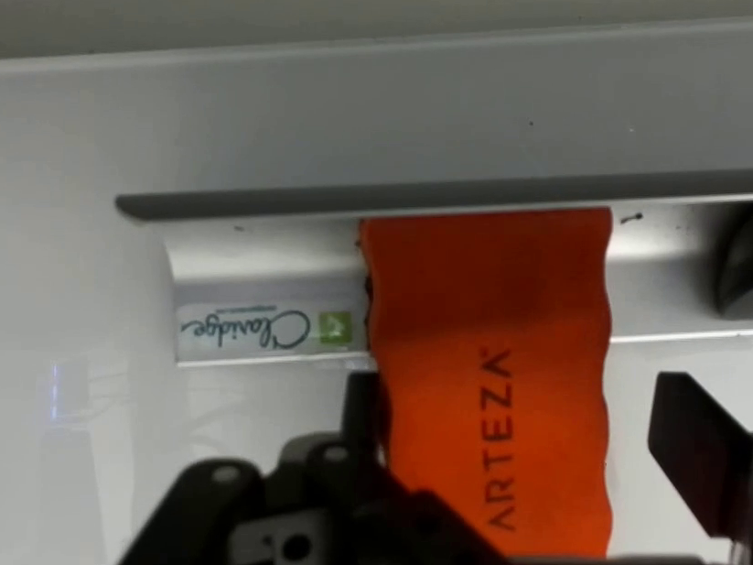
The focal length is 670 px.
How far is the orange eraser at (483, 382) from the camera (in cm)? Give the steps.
Physical size ~ 5.2 cm
Opposite edges: (381, 382), (602, 382)
Size in the image = 602 - 381 = 221 px
Depth = focal length * physical size / size in the image = 670 * 5.2 / 221 = 15.8 cm
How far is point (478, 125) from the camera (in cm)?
20.9
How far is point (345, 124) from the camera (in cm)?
20.7
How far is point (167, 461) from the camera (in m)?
0.212
